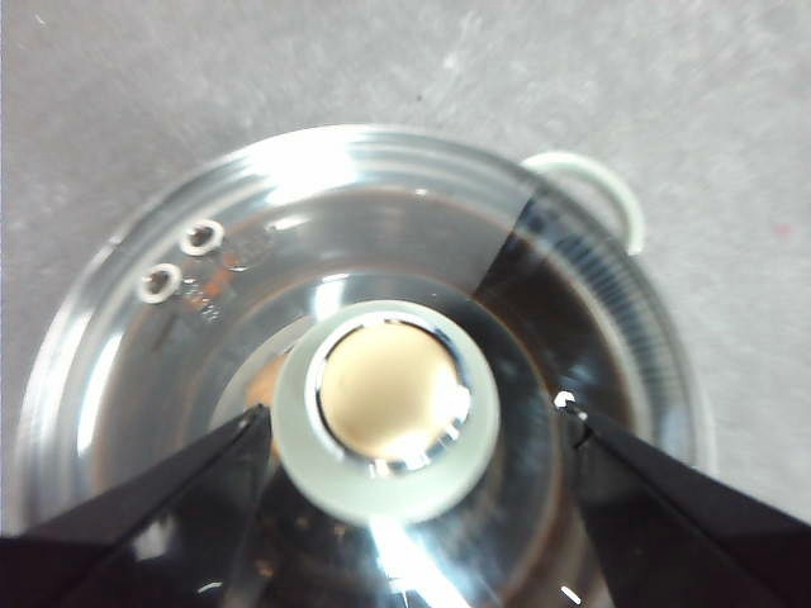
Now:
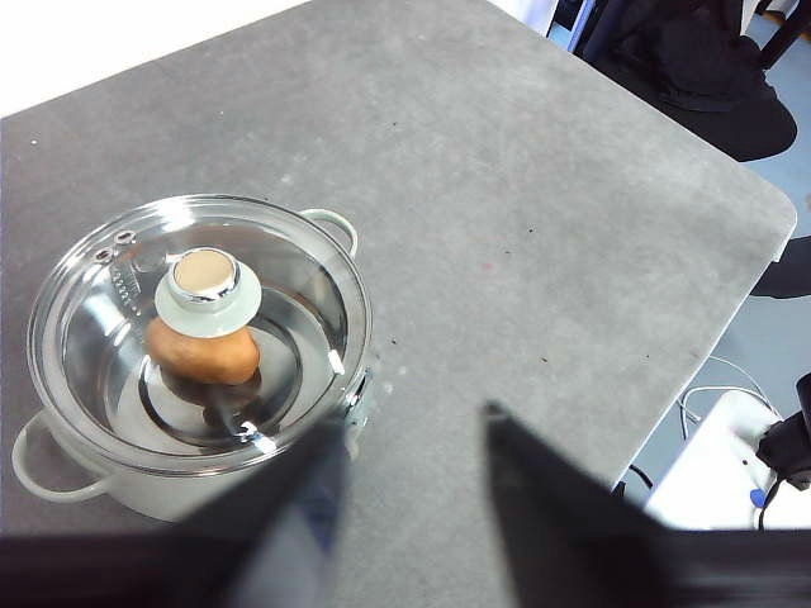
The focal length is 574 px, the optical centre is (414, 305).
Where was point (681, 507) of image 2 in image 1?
out of view
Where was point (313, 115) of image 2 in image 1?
out of view
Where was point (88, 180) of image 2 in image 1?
[145, 61]
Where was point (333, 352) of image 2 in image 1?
hidden
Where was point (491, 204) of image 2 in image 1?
[786, 113]
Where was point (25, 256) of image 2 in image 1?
[57, 194]
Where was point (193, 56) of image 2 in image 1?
out of view
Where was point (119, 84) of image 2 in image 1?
out of view
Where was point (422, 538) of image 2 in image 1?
out of view
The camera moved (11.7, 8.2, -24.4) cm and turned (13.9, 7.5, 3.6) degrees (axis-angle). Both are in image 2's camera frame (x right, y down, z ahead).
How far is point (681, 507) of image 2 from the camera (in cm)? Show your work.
Match in image 1: out of view, so can't triangulate
Estimated depth ≈ 60.1 cm
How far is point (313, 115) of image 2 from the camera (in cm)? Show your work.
Match in image 1: out of view, so can't triangulate
Estimated depth ≈ 77.7 cm
